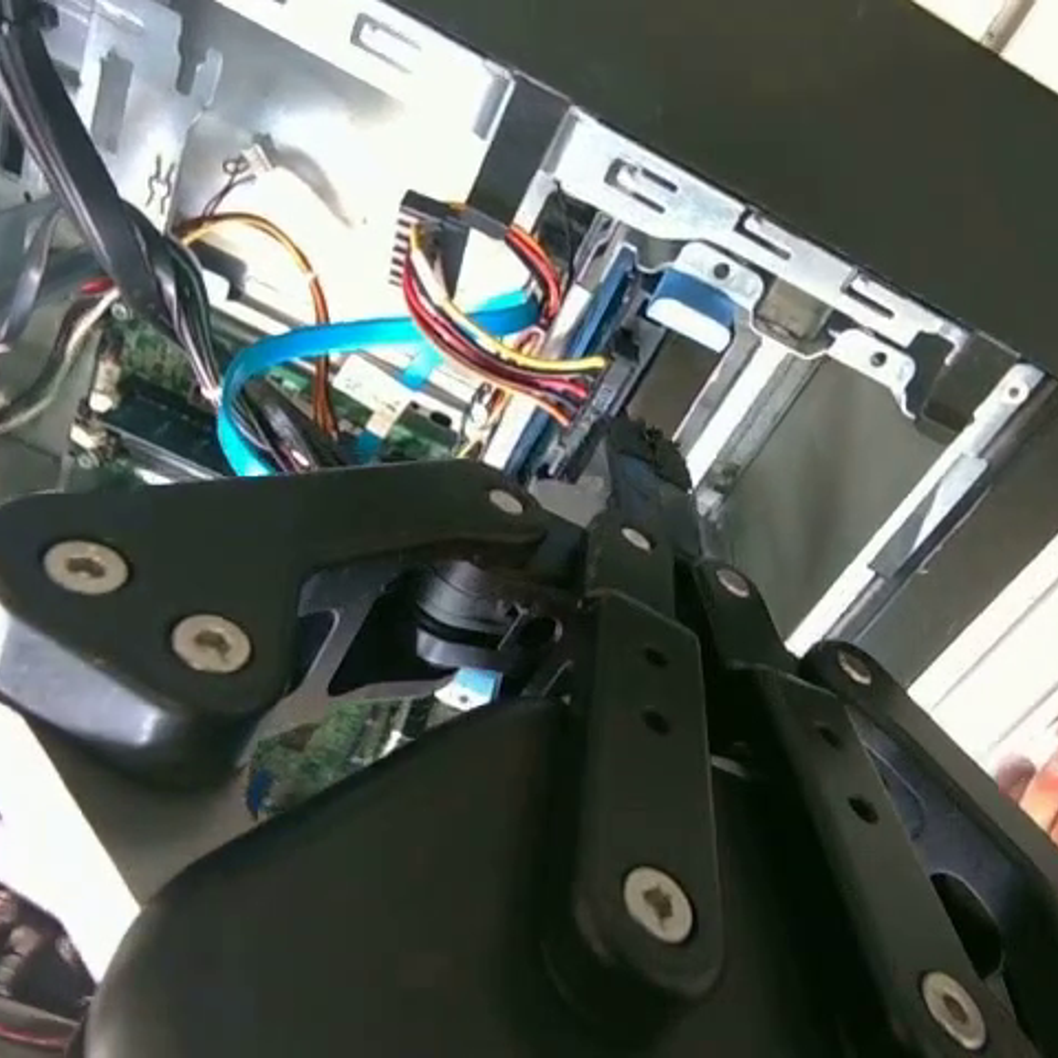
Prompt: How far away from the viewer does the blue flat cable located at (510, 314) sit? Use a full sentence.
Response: The camera is separated from the blue flat cable located at (510, 314) by 9.3 inches.

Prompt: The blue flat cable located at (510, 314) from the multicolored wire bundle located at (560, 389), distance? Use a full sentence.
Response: The 3D distance between the blue flat cable located at (510, 314) and the multicolored wire bundle located at (560, 389) comes to 2.5 inches.

